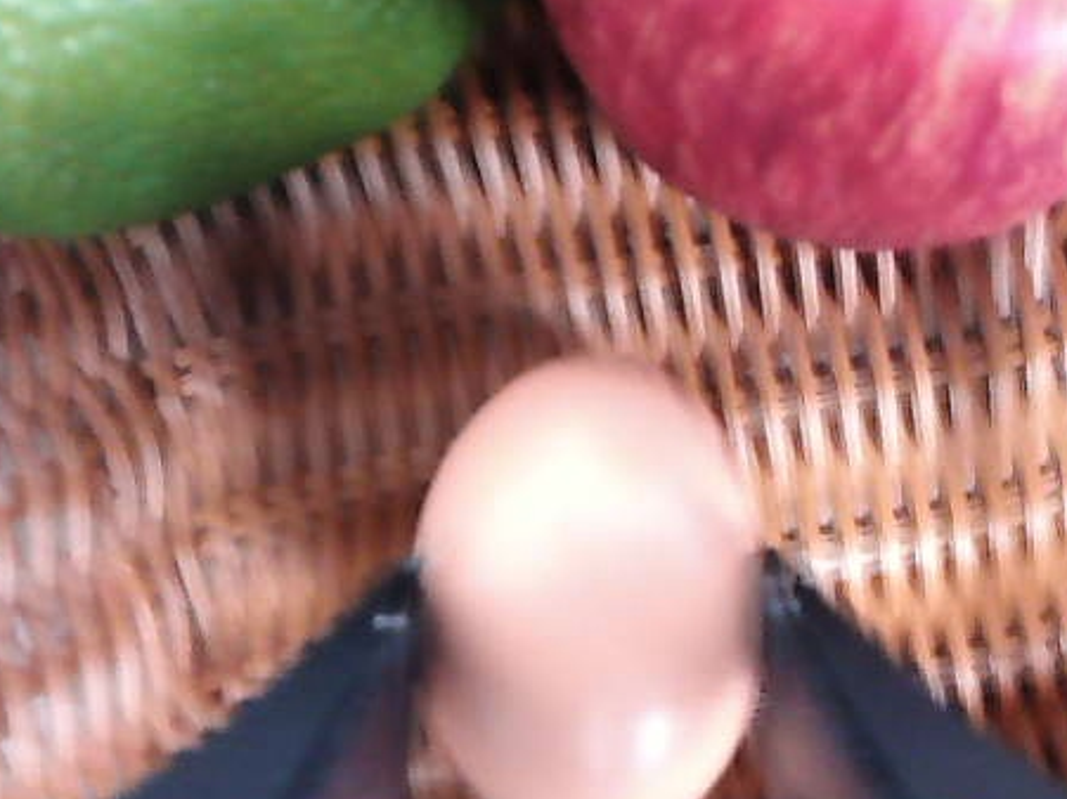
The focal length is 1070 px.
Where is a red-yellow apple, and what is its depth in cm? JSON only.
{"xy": [878, 3], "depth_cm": 7.3}
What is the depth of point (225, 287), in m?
0.146
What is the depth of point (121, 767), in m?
0.143
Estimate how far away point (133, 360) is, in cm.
14.8
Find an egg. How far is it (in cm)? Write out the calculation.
Location: (587, 535)
Edge pixels: (427, 607), (755, 607)
Span in pixels = 755 - 427 = 328 px
Actual span: about 3.4 cm
Distance = focal length * actual span / span in pixels = 1070 * 3.4 / 328 = 11.1 cm
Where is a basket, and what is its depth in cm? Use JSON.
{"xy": [126, 457], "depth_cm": 14.5}
